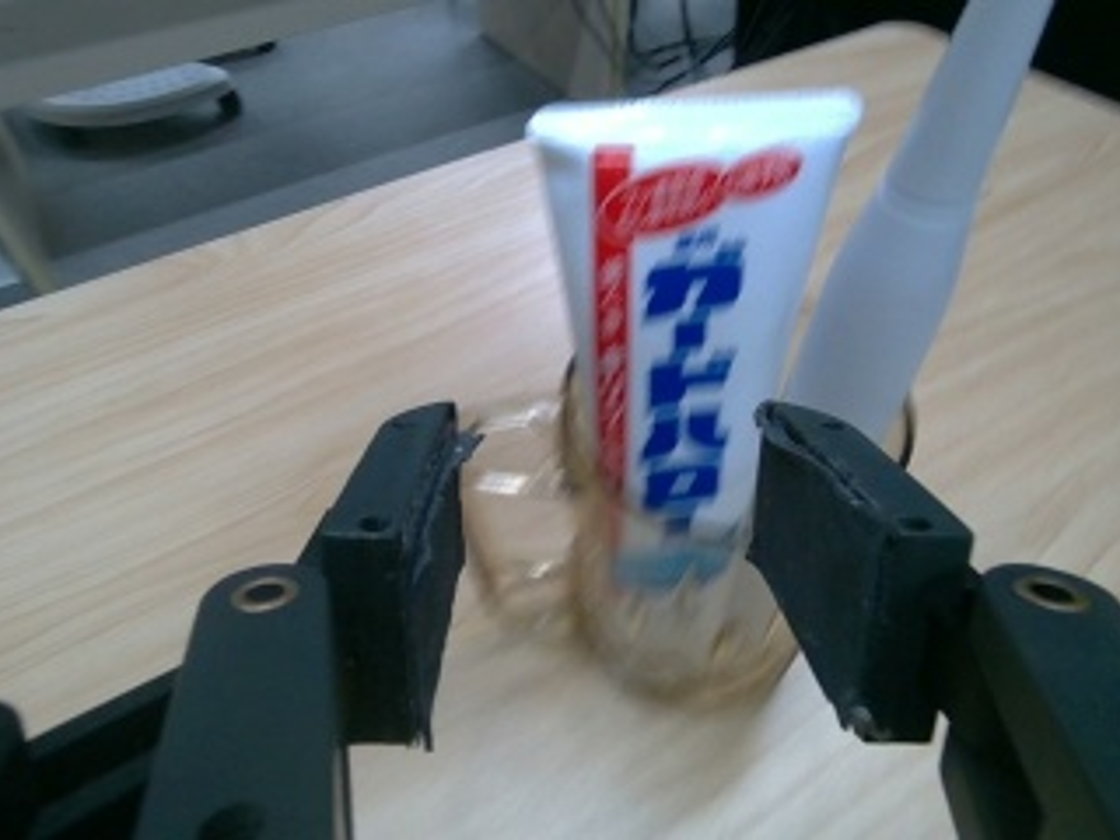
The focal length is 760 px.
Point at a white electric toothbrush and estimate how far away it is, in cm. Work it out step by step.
Position in the image: (890, 285)
Endpoints: (882, 186), (969, 223)
Size in pixels = √((969 - 882)² + (223 - 186)²) = 95 px
Physical size ≈ 1.7 cm
Depth = focal length · physical size / size in pixels = 760 · 1.7 / 95 = 13.6 cm
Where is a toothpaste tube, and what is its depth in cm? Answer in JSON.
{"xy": [687, 183], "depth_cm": 12.3}
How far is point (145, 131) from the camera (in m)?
1.599
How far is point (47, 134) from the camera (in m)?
1.602
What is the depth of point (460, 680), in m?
0.233
